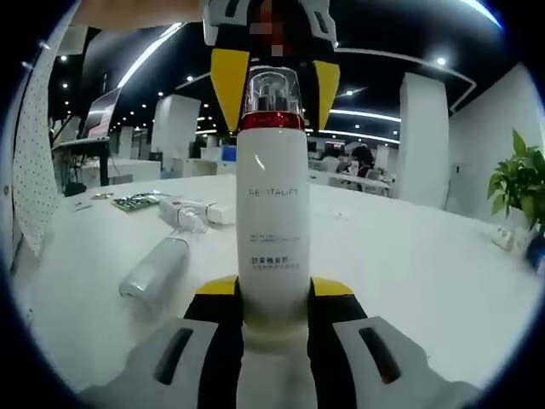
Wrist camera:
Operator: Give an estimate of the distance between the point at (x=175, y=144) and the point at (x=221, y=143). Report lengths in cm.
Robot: 165.8 centimetres.
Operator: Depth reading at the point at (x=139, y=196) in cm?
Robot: 36.5 centimetres.
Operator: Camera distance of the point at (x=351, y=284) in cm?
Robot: 15.6 centimetres.
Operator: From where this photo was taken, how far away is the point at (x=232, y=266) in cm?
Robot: 17.4 centimetres.
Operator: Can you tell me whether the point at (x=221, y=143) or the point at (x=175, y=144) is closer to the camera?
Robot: The point at (x=175, y=144).
